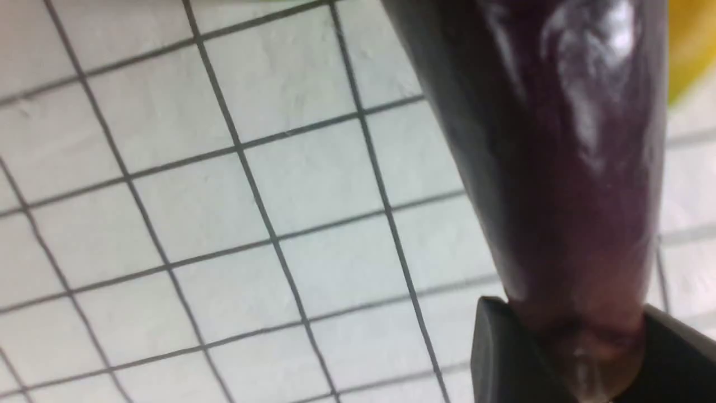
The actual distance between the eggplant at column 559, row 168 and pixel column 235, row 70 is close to 14 cm.
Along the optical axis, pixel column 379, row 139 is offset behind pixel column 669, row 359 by 10 cm.
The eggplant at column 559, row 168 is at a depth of 7 cm.
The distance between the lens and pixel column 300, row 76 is 18 cm.
